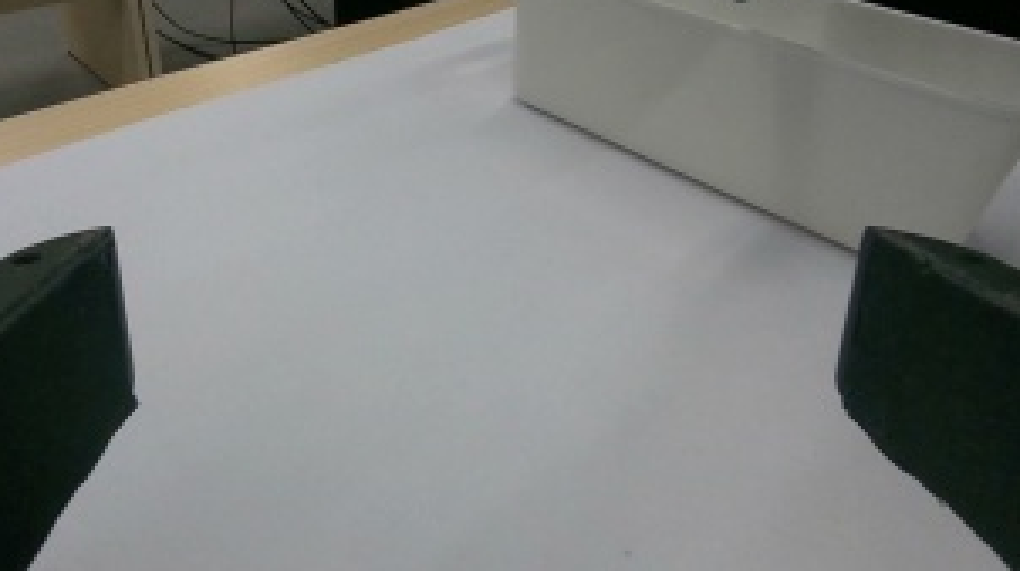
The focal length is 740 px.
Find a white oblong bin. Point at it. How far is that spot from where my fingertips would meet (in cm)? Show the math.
Where the fingertips would meet: at (487, 248), depth ≈ 11.4 cm
White oblong bin: at (792, 79), depth ≈ 34.9 cm
Forward = object depth - fingertip depth = 34.9 - 11.4 = 23.5 cm
Right of the fingertips ≈ 16.6 cm
Down from the fingertips ≈ -6.5 cm
Straight-line distance = sqrt(forward^2 + right^2 + down^2) = sqrt(23.5^2 + 16.6^2 + (-6.5)^2) = 29.5 cm
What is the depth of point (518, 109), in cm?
49.1
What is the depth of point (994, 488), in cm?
7.2
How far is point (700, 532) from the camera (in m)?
0.239
